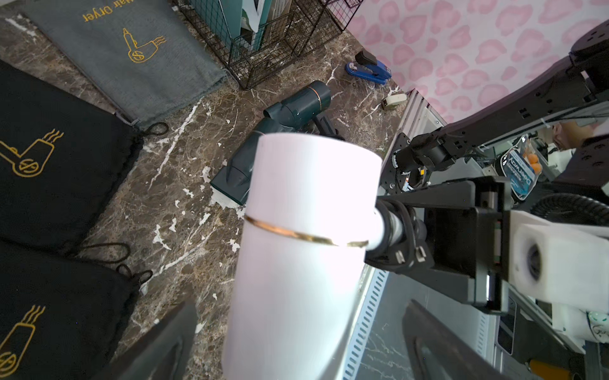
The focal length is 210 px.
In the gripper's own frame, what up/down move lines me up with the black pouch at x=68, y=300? down by 6.3 inches
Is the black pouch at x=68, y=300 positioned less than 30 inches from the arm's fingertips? yes
